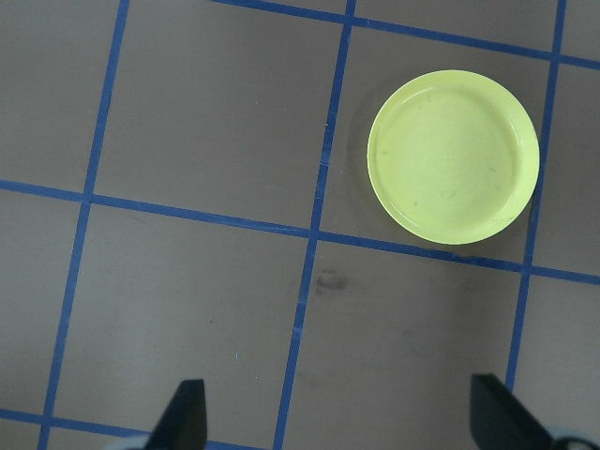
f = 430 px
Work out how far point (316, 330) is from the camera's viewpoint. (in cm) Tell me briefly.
Point (316, 330) sits 46.5 centimetres from the camera.
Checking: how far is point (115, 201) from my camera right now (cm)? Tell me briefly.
The camera is separated from point (115, 201) by 46.1 centimetres.
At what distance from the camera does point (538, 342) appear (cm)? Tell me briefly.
From the lens, point (538, 342) is about 47.3 centimetres away.
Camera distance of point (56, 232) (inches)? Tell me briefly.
Point (56, 232) has a depth from the camera of 18.0 inches.
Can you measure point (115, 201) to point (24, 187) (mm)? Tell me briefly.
The Euclidean distance from point (115, 201) to point (24, 187) measures 97 millimetres.
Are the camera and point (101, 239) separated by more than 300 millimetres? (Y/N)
Y.
